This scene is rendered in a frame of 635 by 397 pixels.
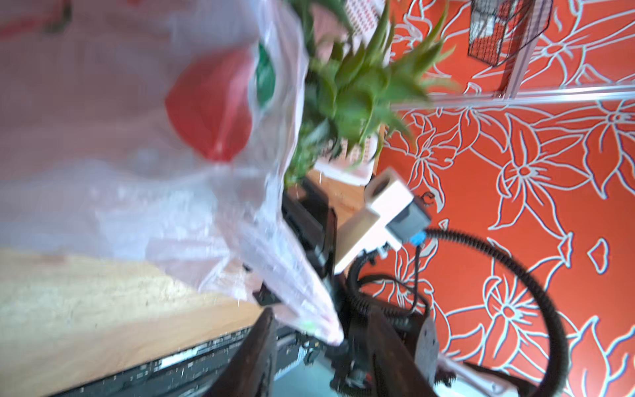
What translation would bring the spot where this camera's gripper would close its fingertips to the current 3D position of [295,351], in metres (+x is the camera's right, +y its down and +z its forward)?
(-0.060, 0.304, 0.431)

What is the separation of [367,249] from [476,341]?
2.414 ft

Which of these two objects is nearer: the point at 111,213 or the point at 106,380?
the point at 111,213

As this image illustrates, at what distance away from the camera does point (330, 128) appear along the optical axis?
5.86 inches

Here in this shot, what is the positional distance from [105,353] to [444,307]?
0.822 m

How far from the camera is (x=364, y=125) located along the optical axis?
0.466 feet

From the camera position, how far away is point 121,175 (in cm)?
10.0

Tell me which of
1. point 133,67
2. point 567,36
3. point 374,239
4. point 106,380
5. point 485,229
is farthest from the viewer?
point 485,229

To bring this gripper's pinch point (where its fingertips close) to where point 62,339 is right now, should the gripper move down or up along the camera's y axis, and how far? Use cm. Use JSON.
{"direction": "down", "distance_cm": 7.4}

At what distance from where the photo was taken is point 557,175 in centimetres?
65.0

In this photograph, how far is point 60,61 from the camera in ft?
0.311

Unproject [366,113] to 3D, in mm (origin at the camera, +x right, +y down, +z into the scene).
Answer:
(28, -45, 137)

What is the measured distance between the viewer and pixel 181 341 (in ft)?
0.964

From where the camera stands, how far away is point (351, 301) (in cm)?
19.7

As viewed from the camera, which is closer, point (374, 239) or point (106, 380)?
point (374, 239)

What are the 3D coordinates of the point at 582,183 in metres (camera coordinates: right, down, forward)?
(0.729, -0.022, 0.619)

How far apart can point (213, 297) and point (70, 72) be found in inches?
11.97

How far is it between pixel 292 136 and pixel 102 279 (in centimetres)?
25.0

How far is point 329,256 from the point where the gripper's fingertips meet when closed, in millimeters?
90

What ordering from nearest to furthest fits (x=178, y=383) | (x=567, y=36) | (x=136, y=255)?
1. (x=136, y=255)
2. (x=178, y=383)
3. (x=567, y=36)

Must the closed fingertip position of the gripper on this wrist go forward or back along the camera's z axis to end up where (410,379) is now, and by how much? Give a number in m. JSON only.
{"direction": "back", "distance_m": 0.035}

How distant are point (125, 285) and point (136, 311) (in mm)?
34

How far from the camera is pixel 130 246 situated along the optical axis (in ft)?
0.411

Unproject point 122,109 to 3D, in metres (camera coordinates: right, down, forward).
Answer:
(-0.088, -0.034, 0.098)

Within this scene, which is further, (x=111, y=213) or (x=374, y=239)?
(x=374, y=239)

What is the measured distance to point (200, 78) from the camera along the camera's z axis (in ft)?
0.328

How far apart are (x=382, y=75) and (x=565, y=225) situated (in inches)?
32.32
